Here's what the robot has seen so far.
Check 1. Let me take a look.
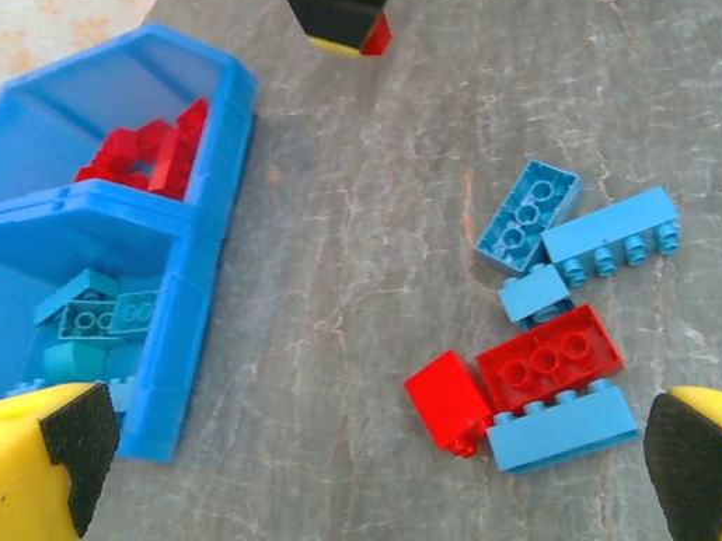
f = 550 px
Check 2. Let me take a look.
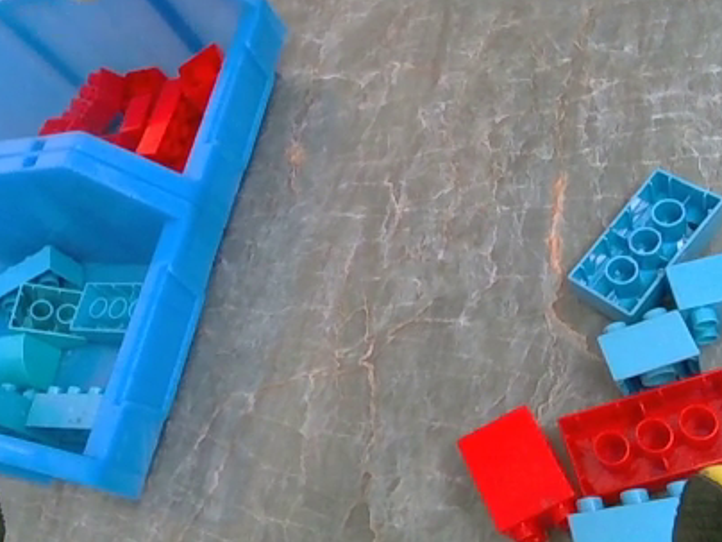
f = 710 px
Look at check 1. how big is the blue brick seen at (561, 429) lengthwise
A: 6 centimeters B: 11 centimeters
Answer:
A: 6 centimeters
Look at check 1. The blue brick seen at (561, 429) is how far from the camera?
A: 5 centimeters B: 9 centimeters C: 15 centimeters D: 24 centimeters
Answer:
D: 24 centimeters
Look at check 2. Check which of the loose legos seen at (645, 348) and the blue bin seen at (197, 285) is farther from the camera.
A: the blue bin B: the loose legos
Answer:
A: the blue bin
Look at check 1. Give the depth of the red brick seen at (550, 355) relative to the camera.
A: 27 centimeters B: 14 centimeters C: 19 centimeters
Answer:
A: 27 centimeters
